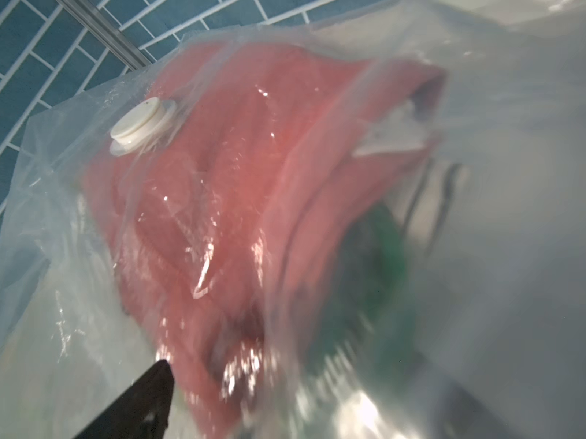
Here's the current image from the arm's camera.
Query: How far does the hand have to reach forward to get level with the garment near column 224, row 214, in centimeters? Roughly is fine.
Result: 5 cm along the approach axis.
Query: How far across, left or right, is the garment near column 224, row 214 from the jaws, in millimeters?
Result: It comes to 33 mm left.
